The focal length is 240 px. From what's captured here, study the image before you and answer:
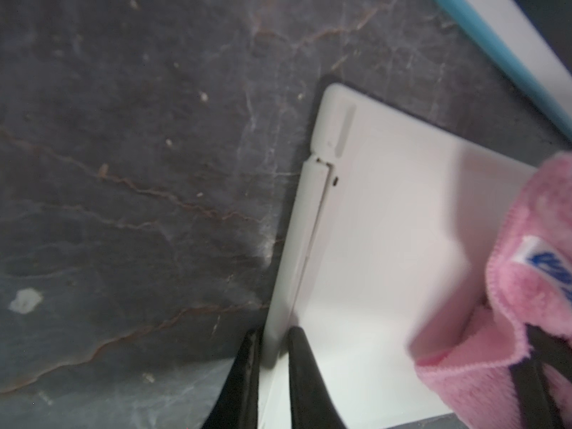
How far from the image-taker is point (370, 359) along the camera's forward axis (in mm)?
116

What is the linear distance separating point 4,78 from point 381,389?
174mm

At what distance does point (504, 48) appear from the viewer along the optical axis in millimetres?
82

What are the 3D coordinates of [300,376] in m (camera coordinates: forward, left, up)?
(0.071, -0.004, -0.044)

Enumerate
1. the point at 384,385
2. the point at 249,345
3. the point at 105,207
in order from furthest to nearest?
the point at 384,385 → the point at 249,345 → the point at 105,207

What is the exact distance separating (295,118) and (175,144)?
33 mm

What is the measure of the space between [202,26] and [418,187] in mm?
82

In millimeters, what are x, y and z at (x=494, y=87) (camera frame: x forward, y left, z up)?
(86, -71, 41)

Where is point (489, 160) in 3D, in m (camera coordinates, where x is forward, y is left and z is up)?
(0.098, -0.078, 0.020)

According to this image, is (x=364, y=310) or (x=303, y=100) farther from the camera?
(x=364, y=310)

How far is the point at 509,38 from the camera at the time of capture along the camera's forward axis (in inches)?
3.17

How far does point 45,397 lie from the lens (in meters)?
0.07

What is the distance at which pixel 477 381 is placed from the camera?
10.8cm

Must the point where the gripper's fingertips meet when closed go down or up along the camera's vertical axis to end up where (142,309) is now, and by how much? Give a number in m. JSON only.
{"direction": "up", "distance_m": 0.020}

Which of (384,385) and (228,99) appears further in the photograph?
(384,385)

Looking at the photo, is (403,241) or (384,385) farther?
(384,385)

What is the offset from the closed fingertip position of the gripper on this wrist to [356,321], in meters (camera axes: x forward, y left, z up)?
(0.008, -0.036, 0.006)

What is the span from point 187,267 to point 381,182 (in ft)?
0.23

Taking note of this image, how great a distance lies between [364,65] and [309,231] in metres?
0.05

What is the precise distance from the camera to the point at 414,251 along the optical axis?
0.10 m

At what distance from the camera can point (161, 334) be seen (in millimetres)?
78

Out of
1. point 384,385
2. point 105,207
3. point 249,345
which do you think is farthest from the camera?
point 384,385

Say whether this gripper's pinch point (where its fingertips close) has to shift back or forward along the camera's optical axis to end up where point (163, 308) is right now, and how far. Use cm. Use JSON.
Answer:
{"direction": "back", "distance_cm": 2.1}

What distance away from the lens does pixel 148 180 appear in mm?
61

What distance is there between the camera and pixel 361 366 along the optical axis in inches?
4.55

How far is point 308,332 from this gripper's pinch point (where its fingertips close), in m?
0.02
